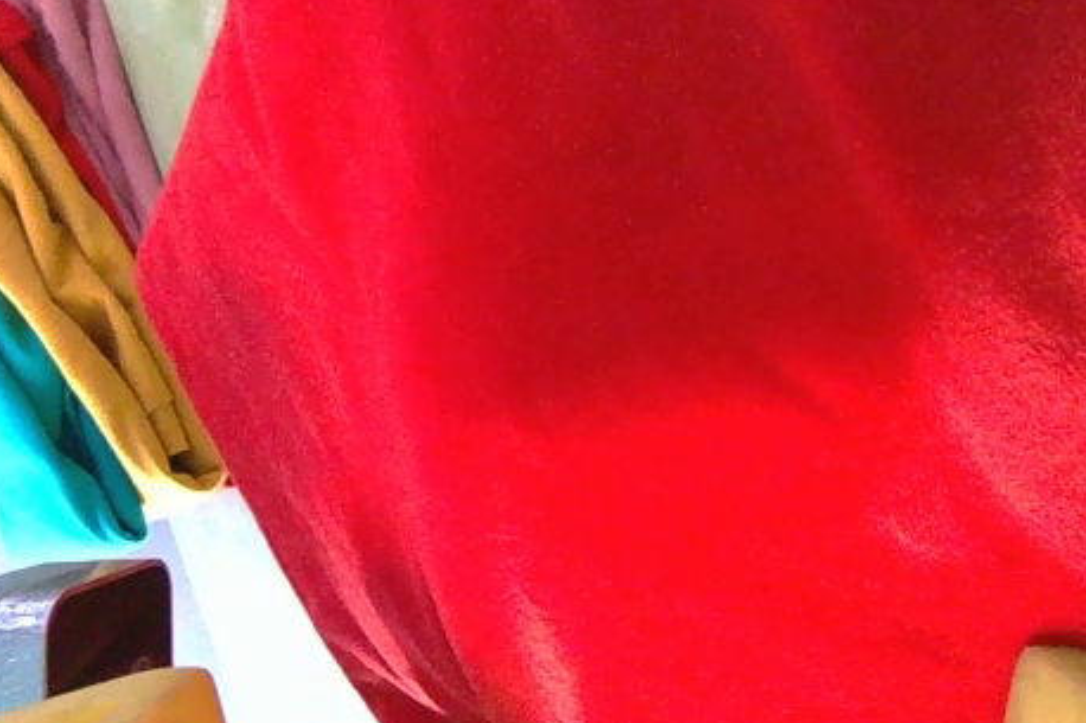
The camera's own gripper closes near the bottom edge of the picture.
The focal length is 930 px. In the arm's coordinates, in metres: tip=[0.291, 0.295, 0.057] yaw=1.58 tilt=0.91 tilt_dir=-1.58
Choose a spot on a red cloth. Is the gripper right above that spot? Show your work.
Red cloth: pixel (1, 22)
Going straight down, the gripper lands at: (802, 589)
Offset right in the image ≈ -0.344 m
Offset up in the image ≈ 0.049 m
Image right, in the arm's axes = (cos(yaw), sin(yaw)) = (cos(1.58), sin(1.58)) = (-0.009, 1.000)
Image up, in the arm's axes = (-sin(yaw), cos(yaw)) = (-1.000, -0.009)
Move = offset right × image right + offset up × image up = -0.344 × (-0.009, 1.000) + 0.049 × (-1.000, -0.009) = (-0.046, -0.344) m
Goal = tip + move = (0.291, 0.295) + (-0.046, -0.344) = (0.245, -0.049) m
Length of the move = √((-0.046)² + (-0.344)²) = 0.347 m
Lined up (within 0.02 m)? 0.347 ≥ 0.02, so no
